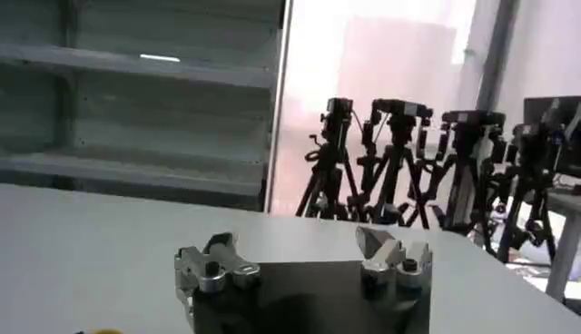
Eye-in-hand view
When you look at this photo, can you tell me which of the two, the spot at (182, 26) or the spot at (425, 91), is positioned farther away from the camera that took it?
spot at (425, 91)
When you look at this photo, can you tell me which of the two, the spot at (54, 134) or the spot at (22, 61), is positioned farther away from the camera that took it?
spot at (54, 134)
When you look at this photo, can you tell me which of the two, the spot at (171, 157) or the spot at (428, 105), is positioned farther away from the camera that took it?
spot at (428, 105)
